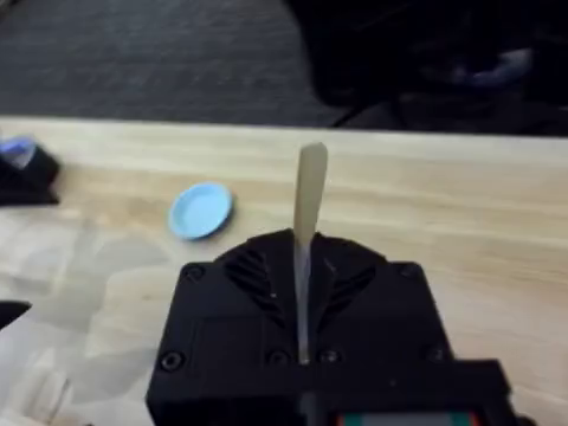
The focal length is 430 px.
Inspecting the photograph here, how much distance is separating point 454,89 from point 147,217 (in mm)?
1463

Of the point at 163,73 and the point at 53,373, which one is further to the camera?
the point at 163,73

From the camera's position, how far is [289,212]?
1.639 feet

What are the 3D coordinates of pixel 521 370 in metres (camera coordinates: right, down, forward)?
(0.192, 0.128, 0.345)

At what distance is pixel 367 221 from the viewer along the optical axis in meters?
0.463

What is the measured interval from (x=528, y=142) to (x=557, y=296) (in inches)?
6.98

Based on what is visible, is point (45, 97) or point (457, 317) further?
point (45, 97)

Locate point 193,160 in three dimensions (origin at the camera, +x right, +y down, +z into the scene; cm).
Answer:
(-12.3, -7.2, 59.4)

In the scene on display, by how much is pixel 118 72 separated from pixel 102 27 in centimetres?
59.5

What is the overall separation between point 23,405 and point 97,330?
100mm

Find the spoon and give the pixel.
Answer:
[308, 225]

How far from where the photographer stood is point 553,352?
1.134ft

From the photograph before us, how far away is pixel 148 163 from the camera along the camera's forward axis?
618 millimetres

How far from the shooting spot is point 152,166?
2.008 ft

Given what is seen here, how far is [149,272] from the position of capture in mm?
511

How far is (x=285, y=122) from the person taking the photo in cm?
186.9

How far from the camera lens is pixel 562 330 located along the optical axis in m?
0.352

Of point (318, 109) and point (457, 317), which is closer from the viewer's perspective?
point (457, 317)
